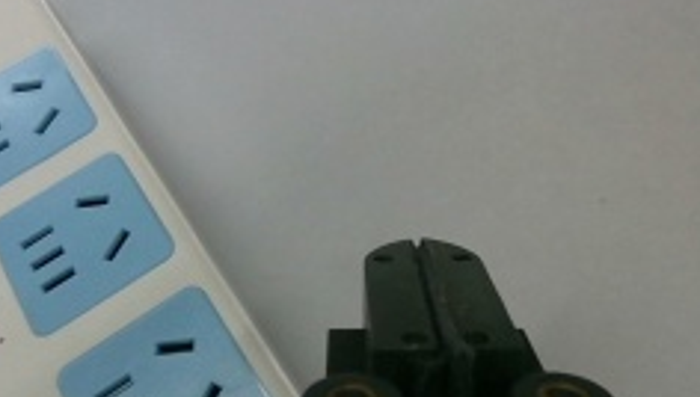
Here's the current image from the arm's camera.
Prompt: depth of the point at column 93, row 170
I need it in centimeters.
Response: Somewhere near 15.2 centimeters.

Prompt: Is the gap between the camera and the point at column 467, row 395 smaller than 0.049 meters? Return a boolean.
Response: false

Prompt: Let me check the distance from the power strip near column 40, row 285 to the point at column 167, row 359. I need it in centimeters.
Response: Around 3.6 centimeters, point to point.

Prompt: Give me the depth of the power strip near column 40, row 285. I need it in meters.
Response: That's 0.139 meters.

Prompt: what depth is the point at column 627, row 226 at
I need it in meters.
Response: Its depth is about 0.163 meters.

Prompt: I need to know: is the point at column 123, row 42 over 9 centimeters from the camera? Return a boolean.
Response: true

